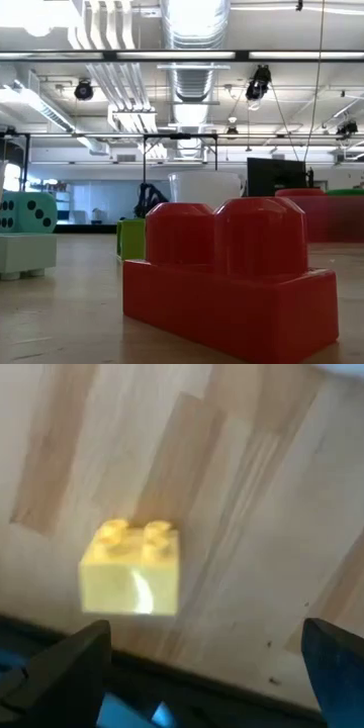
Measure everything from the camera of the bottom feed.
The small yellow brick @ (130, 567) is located 3 centimetres from the end effector's fingertips.
